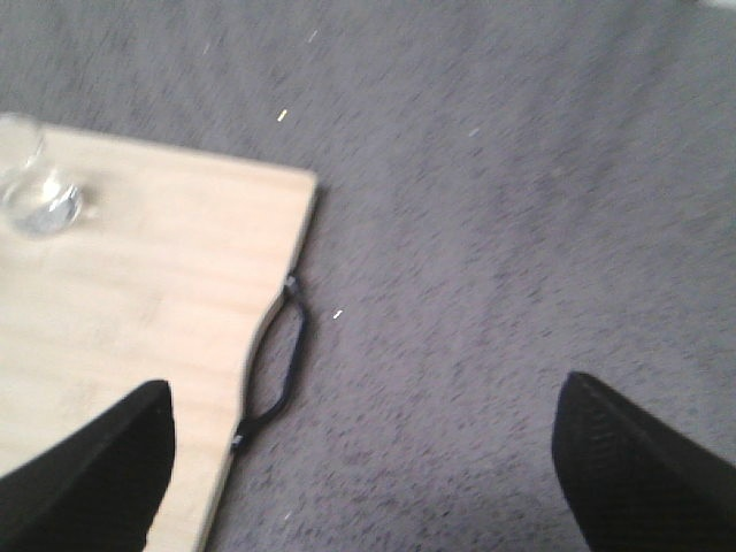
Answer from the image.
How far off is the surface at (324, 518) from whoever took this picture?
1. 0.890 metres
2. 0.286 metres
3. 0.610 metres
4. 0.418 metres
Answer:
2. 0.286 metres
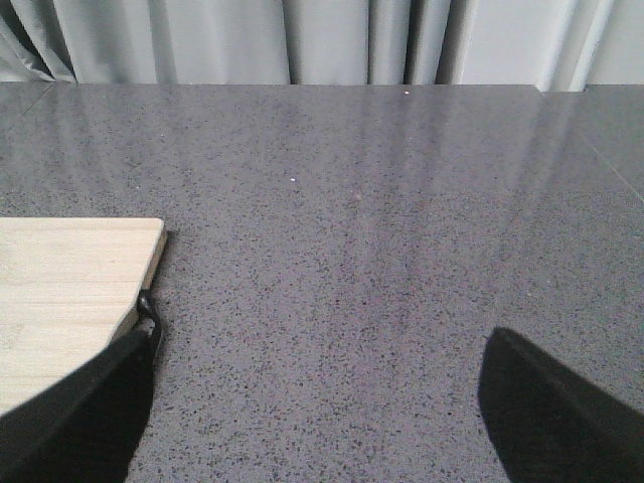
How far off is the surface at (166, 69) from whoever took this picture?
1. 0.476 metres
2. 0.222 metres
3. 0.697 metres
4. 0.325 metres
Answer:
3. 0.697 metres
